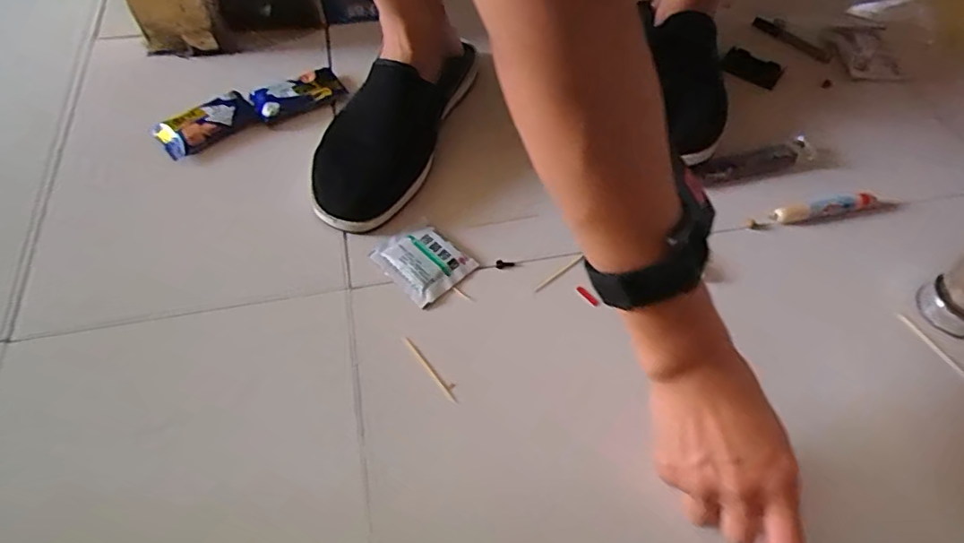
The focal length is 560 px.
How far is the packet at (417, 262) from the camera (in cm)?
43.9
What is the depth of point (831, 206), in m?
0.47
